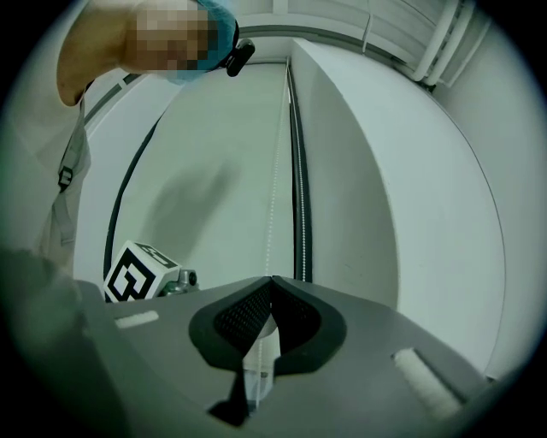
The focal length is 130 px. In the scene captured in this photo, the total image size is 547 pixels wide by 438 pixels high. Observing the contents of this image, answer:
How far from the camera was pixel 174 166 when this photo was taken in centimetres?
35.6

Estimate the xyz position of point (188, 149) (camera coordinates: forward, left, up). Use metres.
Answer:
(0.377, 0.302, 0.236)

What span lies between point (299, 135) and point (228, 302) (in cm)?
46.3

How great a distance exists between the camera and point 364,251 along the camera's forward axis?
0.11m

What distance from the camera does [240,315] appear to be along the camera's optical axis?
2.65 inches

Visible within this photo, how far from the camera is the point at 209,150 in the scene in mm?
375

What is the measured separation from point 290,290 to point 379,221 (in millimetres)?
90

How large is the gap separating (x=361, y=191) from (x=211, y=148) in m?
0.44

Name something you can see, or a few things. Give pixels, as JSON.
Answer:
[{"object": "chain", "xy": [273, 197]}]

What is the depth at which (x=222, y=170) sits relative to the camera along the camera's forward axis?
354mm

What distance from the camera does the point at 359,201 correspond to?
12.2 cm

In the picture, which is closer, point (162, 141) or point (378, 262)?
point (378, 262)

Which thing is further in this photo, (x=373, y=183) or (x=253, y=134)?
(x=253, y=134)

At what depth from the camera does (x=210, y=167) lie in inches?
14.03

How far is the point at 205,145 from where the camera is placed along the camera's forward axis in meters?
0.38

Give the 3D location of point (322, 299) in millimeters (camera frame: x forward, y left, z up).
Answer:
(67, -29, -50)
